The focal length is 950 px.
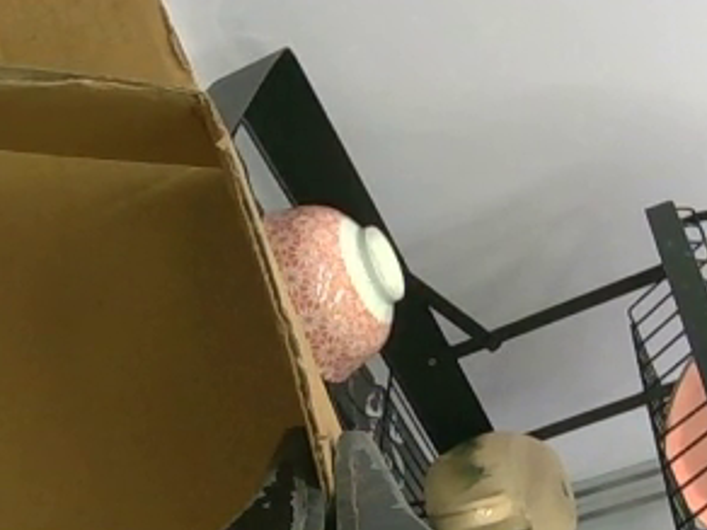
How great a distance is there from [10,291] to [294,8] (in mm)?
458

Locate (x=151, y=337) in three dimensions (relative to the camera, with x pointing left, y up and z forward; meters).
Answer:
(0.040, -0.015, 0.188)

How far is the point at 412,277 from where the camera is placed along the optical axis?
65.6 centimetres

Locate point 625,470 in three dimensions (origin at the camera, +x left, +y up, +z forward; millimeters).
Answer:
(-240, -182, 829)

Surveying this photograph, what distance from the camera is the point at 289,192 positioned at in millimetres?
641

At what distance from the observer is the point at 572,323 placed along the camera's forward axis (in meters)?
0.73

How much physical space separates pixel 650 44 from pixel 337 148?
20.8 cm

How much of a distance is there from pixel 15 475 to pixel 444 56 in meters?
0.49

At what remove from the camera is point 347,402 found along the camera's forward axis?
0.66m

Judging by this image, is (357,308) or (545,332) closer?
(357,308)

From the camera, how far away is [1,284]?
0.629 ft

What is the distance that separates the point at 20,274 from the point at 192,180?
41 mm

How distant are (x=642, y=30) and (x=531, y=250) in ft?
0.58

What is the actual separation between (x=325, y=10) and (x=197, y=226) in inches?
17.94

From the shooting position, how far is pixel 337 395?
0.65 metres

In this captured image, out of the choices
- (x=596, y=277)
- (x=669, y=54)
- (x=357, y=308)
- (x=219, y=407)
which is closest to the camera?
(x=219, y=407)

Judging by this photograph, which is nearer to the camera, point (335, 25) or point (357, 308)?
point (357, 308)

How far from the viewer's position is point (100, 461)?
191 millimetres

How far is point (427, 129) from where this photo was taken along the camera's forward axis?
659mm

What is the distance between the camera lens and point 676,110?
636 mm

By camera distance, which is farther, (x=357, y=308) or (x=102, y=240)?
(x=357, y=308)

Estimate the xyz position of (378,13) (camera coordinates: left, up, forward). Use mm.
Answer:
(-16, 159, 614)

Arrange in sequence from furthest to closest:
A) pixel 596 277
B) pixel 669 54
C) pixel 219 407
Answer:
pixel 596 277 > pixel 669 54 > pixel 219 407
